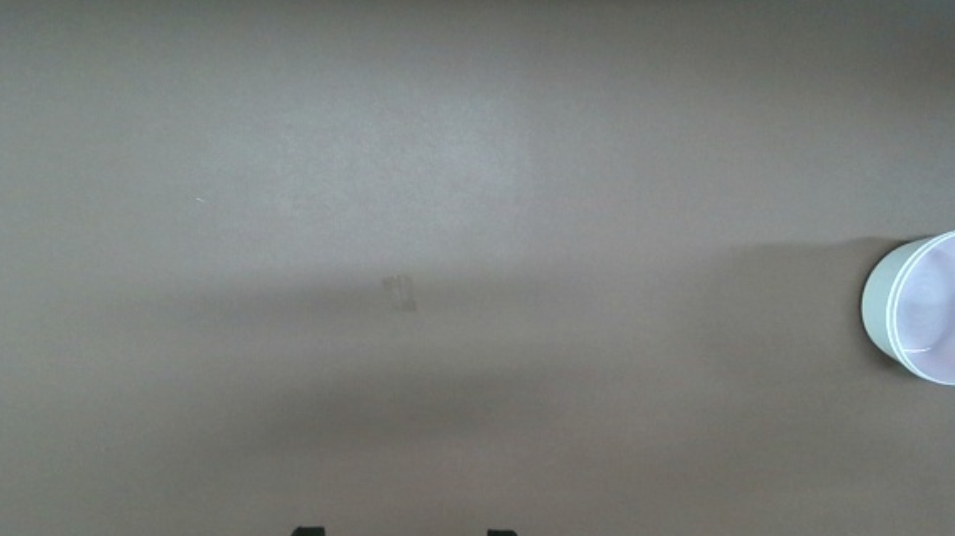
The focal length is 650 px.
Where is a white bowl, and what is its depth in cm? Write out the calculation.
Location: (920, 294)
Edges: (920, 241), (920, 377)
Size in pixels = 377 − 241 = 136 px
Actual size ≈ 10.8 cm
Distance = focal length × actual size / size in pixels = 650 × 10.8 / 136 = 51.6 cm
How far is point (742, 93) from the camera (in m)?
0.493
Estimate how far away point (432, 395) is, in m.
0.508
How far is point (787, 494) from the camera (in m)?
0.547
